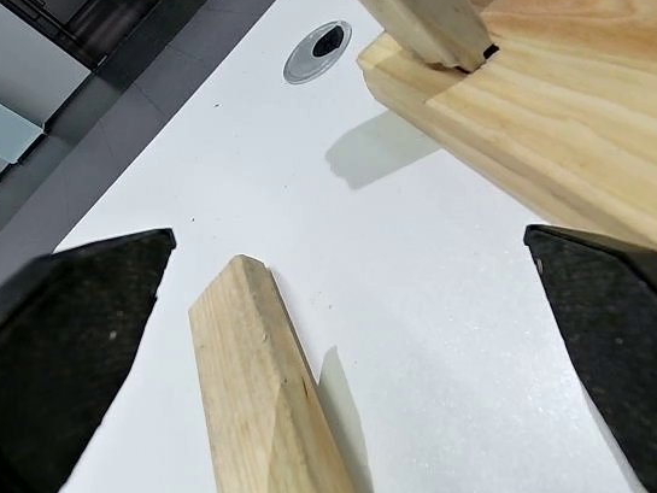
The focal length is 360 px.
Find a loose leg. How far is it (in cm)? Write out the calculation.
Location: (263, 408)
Edges: (205, 419), (311, 375)
Size in the image = √((311 − 205)² + (419 − 375)²) = 115 px
Actual size ≈ 4.5 cm
Depth = focal length × actual size ÷ size in the image = 360 × 4.5 ÷ 115 = 14.1 cm
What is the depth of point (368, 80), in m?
0.214
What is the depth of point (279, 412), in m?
0.124
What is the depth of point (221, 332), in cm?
16.2
